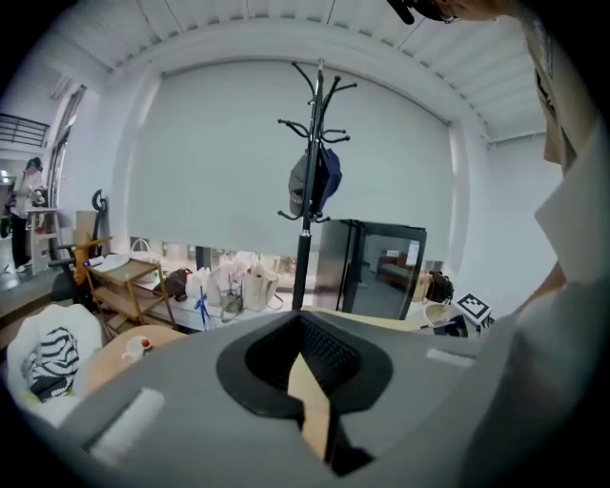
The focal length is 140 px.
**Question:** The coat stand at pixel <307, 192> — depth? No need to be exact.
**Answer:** 53 centimeters, roughly.

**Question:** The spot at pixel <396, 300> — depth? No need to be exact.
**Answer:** 55 centimeters, roughly.

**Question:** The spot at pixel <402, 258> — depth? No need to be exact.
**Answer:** 52 centimeters, roughly.

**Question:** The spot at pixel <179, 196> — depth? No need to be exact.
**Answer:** 93 centimeters, roughly.

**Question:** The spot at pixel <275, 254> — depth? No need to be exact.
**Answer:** 108 centimeters, roughly.

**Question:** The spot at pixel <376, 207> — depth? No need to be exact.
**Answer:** 110 centimeters, roughly.

